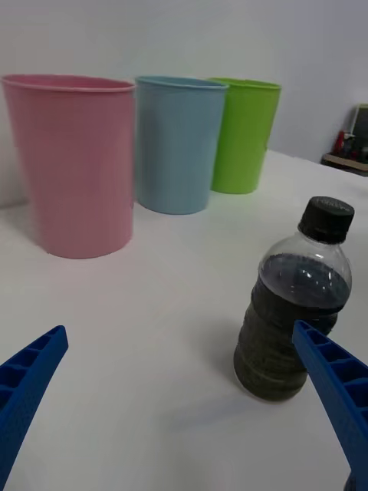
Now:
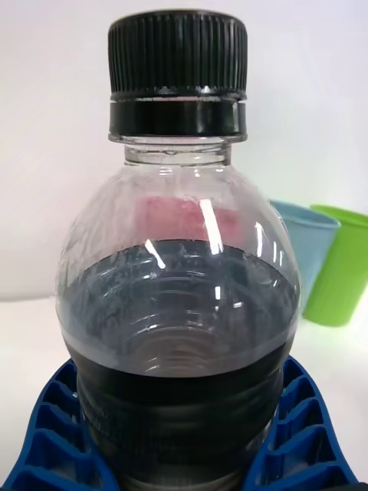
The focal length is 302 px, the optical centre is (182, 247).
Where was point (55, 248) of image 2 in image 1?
out of view
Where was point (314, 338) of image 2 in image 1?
[226, 202]
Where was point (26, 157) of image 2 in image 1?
out of view
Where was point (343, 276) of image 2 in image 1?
[243, 139]
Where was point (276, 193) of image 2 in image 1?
[170, 68]
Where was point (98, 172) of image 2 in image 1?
out of view
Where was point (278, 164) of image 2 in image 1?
[165, 32]
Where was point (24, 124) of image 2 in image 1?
out of view
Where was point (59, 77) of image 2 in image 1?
out of view
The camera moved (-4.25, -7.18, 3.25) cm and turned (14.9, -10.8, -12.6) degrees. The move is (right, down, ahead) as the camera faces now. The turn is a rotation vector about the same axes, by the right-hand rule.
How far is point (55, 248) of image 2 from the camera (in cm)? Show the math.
Same point in image 1: out of view, so can't triangulate
Depth by eye ≈ 49.6 cm
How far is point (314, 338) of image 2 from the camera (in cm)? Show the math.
Same point in image 1: (226, 202)
Lens distortion: small
With the camera's turn undone = (226, 202) rotated by (-14.9, 10.8, 12.6) degrees = (287, 298)
Parallax in y = 298 - 338 = -40 px
Pixels from centre = 298 - 247 = 51 px
Depth = (focal length × move down - pixels from centre × move ahead) / parallax = (302 × (-7.18) - 51 × 3.25) / (-40) = (-2168.36 - 165.75) / (-40) = -2334.11 / (-40) = 58.4 cm
